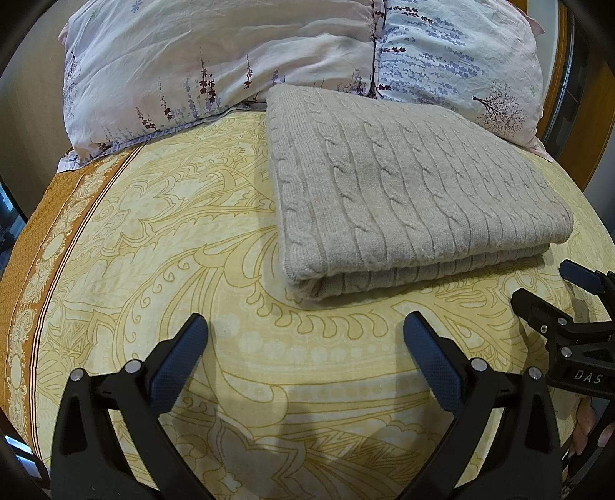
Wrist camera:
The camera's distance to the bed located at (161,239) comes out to 5.7 inches.
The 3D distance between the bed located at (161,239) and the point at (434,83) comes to 14.8 inches.
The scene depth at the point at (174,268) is 5.0 inches.
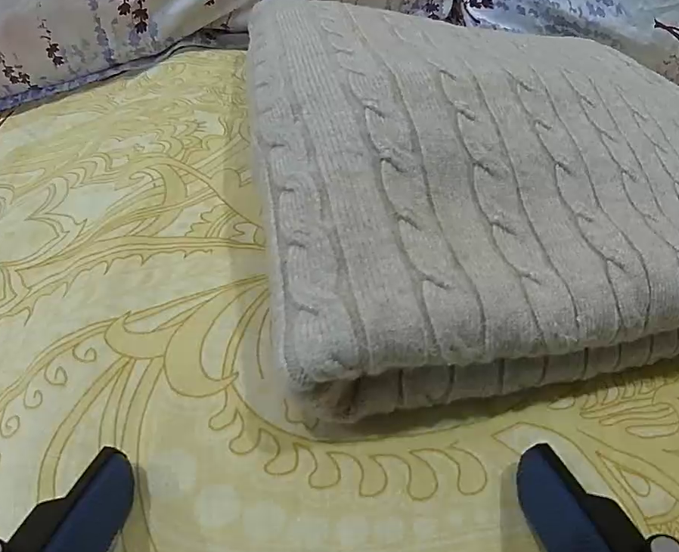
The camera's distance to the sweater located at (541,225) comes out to 4.7 inches.
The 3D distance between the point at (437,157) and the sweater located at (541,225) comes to 1.3 inches.
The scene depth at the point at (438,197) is 4.6 inches.
